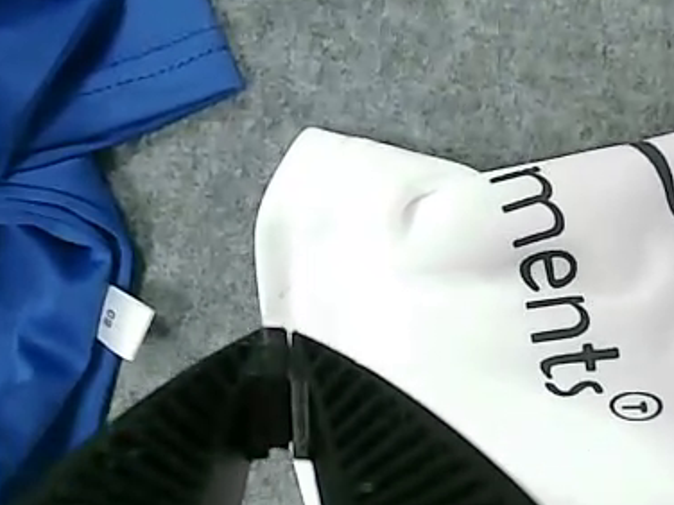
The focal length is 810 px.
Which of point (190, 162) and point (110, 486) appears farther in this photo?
point (190, 162)

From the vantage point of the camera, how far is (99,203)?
19.8 centimetres

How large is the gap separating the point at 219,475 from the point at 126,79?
0.13 m

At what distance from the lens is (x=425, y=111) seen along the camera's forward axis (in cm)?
20.4

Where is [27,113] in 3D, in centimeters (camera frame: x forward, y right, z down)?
(18.8, -7.2, -3.3)

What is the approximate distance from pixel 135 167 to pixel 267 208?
3.6 centimetres

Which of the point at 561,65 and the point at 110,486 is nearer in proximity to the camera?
the point at 110,486

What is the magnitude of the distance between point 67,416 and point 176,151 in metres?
0.07

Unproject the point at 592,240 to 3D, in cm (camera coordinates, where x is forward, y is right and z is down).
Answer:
(19.3, 6.0, -0.3)

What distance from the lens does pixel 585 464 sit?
19.1 centimetres

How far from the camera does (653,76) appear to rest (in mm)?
203

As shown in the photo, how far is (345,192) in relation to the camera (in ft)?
0.65

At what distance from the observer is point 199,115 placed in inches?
8.08

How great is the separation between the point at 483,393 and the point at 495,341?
12 mm

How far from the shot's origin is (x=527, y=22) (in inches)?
7.98

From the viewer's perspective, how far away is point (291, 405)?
0.397 ft

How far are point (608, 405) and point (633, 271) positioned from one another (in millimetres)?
31

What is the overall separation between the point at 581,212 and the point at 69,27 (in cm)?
12.9

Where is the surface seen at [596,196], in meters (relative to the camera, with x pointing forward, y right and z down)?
(0.192, 0.060, -0.013)

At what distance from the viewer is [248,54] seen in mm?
204
